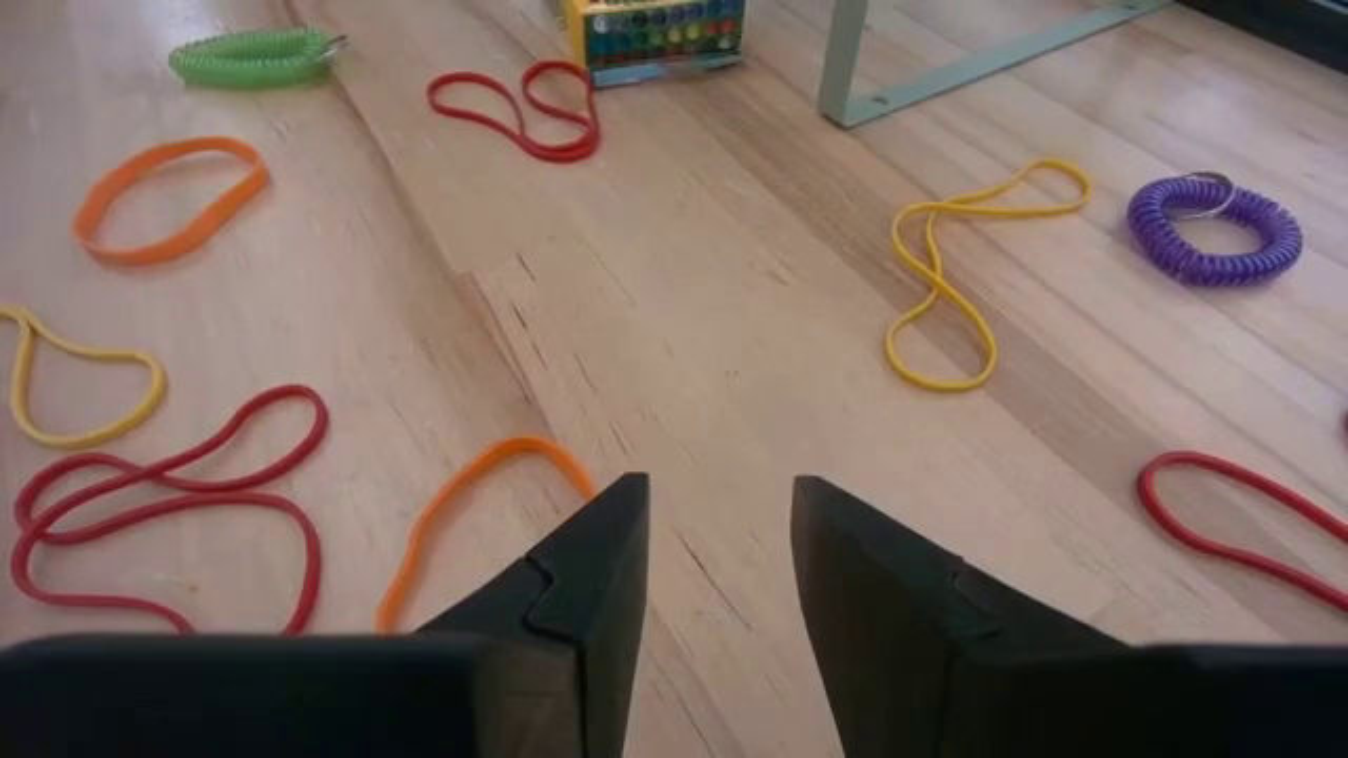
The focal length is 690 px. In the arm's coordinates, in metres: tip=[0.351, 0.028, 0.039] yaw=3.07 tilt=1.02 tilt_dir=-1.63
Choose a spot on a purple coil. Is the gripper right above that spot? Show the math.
Purple coil: at (1201, 270)
Where the gripper would land: (719, 618)
Error right in the picture ~ 0.159 m
Error up in the picture ~ 0.110 m
Picture right, in the arm's axes = (cos(yaw), sin(yaw)) = (cos(3.07), sin(3.07)) = (-0.997, 0.072)
Picture up, in the arm's axes = (-sin(yaw), cos(yaw)) = (-0.072, -0.997)
Move = error right * picture right + error up * picture up = 0.159 * (-0.997, 0.072) + 0.110 * (-0.072, -0.997) = (-0.166, -0.098) m
New position = tip + move = (0.351, 0.028) + (-0.166, -0.098) = (0.185, -0.070) m
Distance to move = sqrt((-0.166)**2 + (-0.098)**2) = 0.193 m
Lined up (within 0.02 m)? 0.193 >= 0.02, so no
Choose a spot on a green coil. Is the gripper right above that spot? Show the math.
Green coil: at (264, 60)
Where the gripper would land: (719, 618)
Error right in the picture ~ -0.190 m
Error up in the picture ~ 0.241 m
Picture right, in the arm's axes = (cos(yaw), sin(yaw)) = (cos(3.07), sin(3.07)) = (-0.997, 0.072)
Picture up, in the arm's axes = (-sin(yaw), cos(yaw)) = (-0.072, -0.997)
Move = error right * picture right + error up * picture up = -0.190 * (-0.997, 0.072) + 0.241 * (-0.072, -0.997) = (0.172, -0.254) m
New position = tip + move = (0.351, 0.028) + (0.172, -0.254) = (0.523, -0.226) m
Distance to move = sqrt(0.172**2 + (-0.254)**2) = 0.307 m
Lined up (within 0.02 m)? 0.307 >= 0.02, so no
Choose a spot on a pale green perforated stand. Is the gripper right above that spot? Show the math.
Pale green perforated stand: at (849, 108)
Where the gripper would land: (719, 618)
Error right in the picture ~ 0.061 m
Error up in the picture ~ 0.207 m
Picture right, in the arm's axes = (cos(yaw), sin(yaw)) = (cos(3.07), sin(3.07)) = (-0.997, 0.072)
Picture up, in the arm's axes = (-sin(yaw), cos(yaw)) = (-0.072, -0.997)
Move = error right * picture right + error up * picture up = 0.061 * (-0.997, 0.072) + 0.207 * (-0.072, -0.997) = (-0.076, -0.202) m
New position = tip + move = (0.351, 0.028) + (-0.076, -0.202) = (0.275, -0.174) m
Distance to move = sqrt((-0.076)**2 + (-0.202)**2) = 0.216 m
Lined up (within 0.02 m)? 0.216 >= 0.02, so no
